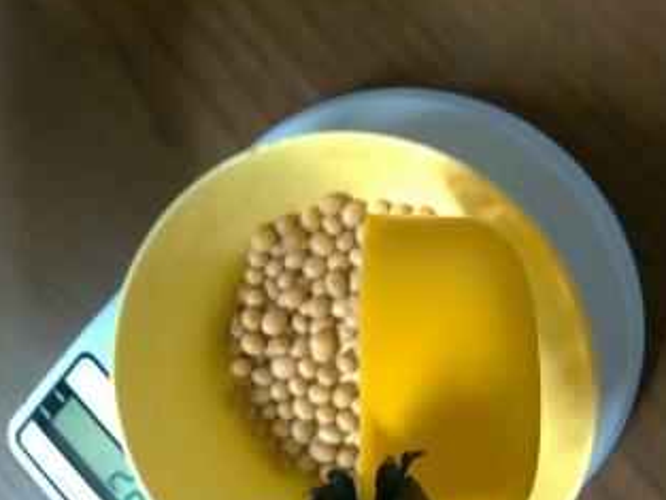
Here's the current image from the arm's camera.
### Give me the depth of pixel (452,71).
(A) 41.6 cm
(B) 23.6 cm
(B)

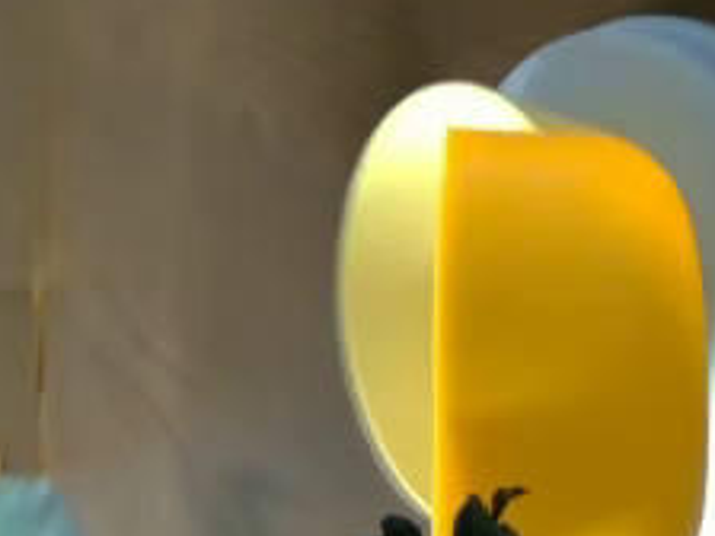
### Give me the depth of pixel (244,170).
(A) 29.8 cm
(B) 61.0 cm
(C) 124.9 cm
(B)

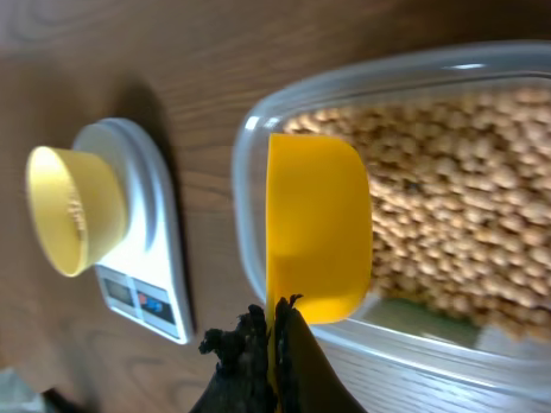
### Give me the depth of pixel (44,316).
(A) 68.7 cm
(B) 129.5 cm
(A)

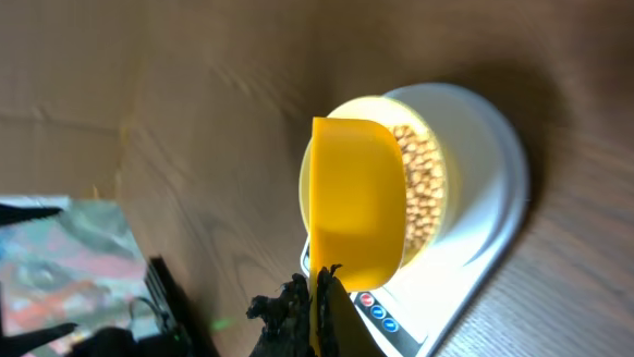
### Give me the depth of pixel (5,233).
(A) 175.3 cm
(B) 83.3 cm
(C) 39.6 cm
(B)

